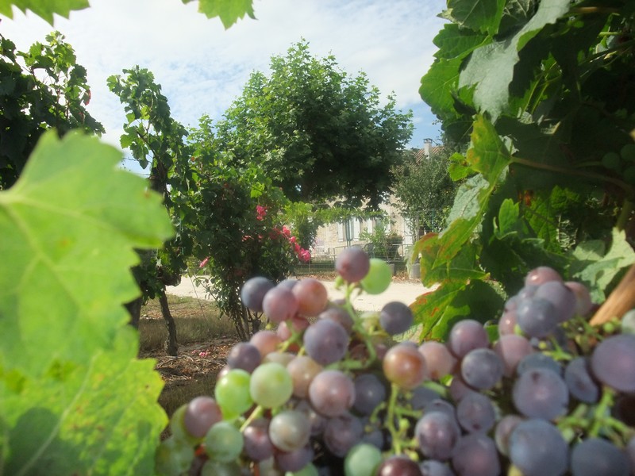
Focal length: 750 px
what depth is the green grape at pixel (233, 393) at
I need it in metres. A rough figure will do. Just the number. 0.19
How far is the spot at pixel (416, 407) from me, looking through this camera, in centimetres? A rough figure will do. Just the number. 19
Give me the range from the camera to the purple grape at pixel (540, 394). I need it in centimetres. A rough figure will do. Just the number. 19
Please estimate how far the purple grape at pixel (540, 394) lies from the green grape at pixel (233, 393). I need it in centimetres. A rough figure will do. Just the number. 8
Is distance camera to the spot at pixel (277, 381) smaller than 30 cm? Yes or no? Yes.
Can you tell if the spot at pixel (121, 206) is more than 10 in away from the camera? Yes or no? No.
